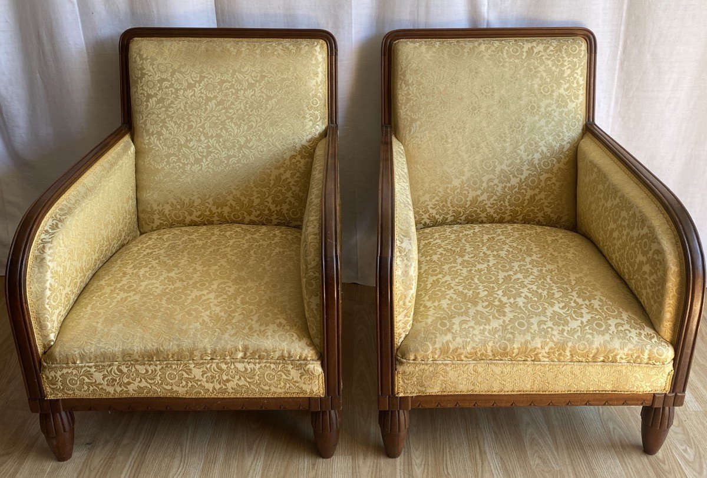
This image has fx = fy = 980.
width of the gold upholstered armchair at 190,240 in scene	2.1 ft.
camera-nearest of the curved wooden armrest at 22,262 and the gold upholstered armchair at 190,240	The curved wooden armrest.
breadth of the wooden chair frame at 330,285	2.4 ft.
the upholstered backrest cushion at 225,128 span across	1.9 ft.
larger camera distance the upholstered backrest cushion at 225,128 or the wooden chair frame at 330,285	The upholstered backrest cushion.
